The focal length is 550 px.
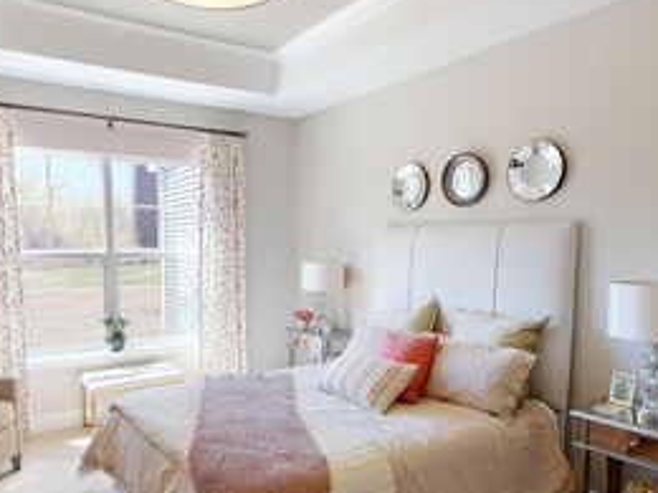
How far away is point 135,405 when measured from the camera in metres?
2.69

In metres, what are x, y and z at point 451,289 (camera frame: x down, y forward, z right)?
(0.28, 3.49, 0.74)

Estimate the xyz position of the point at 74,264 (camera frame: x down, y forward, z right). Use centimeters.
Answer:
(15, 413, -200)

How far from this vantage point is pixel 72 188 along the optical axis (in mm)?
4108

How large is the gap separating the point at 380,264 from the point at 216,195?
1.48 meters

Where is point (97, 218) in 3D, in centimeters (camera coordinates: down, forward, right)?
(-21, 423, -185)

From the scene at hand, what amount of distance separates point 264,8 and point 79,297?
2.55 m

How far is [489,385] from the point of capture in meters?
2.71

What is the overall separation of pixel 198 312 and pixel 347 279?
1.29 m

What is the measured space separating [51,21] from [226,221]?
1.91m

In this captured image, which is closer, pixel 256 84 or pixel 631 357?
pixel 631 357

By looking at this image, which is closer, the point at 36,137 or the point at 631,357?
the point at 631,357

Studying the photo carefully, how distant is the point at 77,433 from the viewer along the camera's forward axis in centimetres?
385

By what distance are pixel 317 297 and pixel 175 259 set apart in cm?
128

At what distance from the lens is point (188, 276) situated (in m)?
4.67

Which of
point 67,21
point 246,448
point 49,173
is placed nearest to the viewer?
point 246,448

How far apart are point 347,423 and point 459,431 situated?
489 millimetres

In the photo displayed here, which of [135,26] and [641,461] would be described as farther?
[135,26]

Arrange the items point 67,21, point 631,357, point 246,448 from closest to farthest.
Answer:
point 246,448 < point 631,357 < point 67,21

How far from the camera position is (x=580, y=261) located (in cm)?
296

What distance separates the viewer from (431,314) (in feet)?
11.3

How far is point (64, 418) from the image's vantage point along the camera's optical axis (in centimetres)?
395

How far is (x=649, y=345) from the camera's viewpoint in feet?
8.37
